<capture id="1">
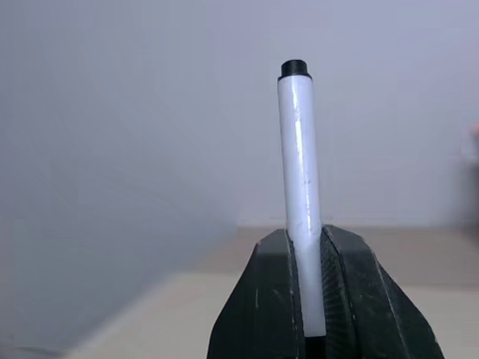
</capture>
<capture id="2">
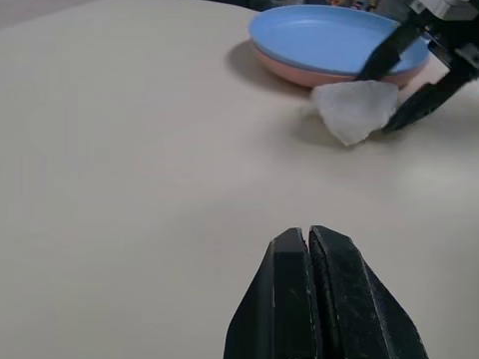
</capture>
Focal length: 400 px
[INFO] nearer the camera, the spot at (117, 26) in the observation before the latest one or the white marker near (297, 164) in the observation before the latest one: The white marker near (297, 164) in the observation before the latest one.
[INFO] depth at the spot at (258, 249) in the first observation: 0.083 m.
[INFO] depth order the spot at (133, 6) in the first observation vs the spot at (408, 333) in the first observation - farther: The spot at (133, 6) in the first observation.
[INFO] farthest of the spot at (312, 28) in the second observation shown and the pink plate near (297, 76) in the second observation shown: The spot at (312, 28) in the second observation shown.
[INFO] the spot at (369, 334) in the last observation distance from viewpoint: 0.058 m.
